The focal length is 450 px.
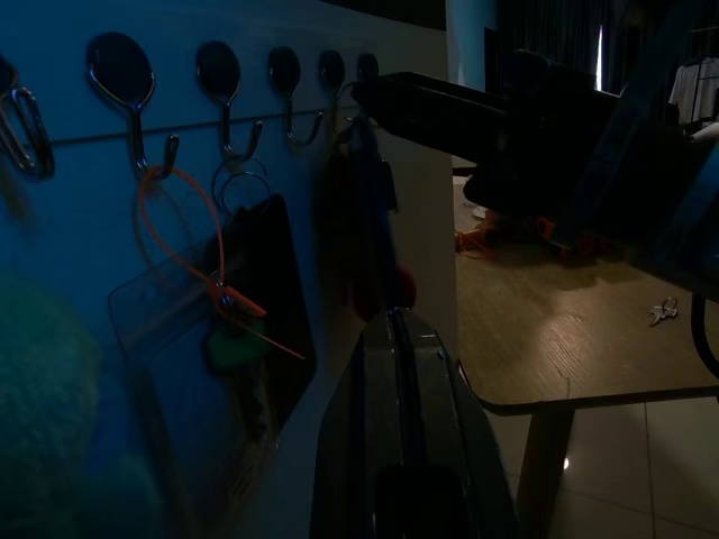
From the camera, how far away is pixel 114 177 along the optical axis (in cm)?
10.9

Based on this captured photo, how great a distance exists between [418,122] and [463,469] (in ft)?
0.555

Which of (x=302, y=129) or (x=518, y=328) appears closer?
(x=302, y=129)

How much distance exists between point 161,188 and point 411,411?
91 millimetres

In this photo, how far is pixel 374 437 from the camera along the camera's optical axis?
7.1cm

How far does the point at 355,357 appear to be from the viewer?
0.091 metres

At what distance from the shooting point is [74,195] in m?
0.101

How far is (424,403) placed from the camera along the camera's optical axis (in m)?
0.077

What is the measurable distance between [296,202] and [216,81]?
6.2 centimetres

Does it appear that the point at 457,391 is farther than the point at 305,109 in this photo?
No

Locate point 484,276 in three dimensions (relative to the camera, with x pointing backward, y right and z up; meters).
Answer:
(-0.699, 0.196, -0.008)

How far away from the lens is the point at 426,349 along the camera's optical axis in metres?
0.089

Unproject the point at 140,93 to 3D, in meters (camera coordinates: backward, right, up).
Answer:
(-0.113, -0.055, 0.045)

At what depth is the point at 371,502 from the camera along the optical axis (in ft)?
0.209

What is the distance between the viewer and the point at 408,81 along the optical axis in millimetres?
205

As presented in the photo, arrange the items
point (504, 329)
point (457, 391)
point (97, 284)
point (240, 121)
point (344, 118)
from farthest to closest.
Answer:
1. point (504, 329)
2. point (344, 118)
3. point (240, 121)
4. point (97, 284)
5. point (457, 391)

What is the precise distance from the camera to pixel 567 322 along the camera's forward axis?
0.553 metres

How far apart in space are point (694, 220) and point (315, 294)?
146 millimetres

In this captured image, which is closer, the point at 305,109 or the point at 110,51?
the point at 110,51

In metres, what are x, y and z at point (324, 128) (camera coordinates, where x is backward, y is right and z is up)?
(-0.205, -0.016, 0.065)

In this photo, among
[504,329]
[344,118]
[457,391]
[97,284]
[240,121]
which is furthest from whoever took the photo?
[504,329]

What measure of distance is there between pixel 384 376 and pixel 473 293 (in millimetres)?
583

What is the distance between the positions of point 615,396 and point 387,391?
431 millimetres
